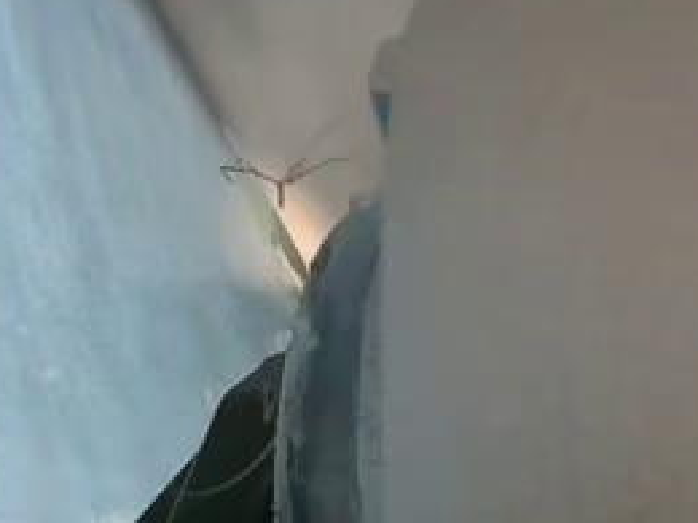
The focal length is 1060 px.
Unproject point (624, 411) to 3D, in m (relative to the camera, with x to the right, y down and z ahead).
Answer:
(0.016, 0.009, 0.061)

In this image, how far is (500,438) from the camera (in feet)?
0.204

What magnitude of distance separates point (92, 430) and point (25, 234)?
0.069 m

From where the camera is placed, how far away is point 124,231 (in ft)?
1.591

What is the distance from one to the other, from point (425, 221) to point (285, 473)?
2.1 centimetres

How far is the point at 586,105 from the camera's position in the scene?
0.225 ft

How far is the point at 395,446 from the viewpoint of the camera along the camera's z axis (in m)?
0.064

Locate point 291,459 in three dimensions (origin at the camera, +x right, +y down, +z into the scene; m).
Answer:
(-0.004, 0.014, 0.075)

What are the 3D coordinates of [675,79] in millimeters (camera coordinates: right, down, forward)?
(22, -12, 68)

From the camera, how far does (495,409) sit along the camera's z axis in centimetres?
6.3

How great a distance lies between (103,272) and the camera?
43.8 centimetres

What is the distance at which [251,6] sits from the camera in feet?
2.695

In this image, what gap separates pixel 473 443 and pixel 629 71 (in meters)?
0.027

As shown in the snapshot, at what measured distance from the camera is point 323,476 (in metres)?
0.074

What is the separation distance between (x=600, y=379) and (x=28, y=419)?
0.290 m

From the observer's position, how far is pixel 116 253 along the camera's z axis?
461mm
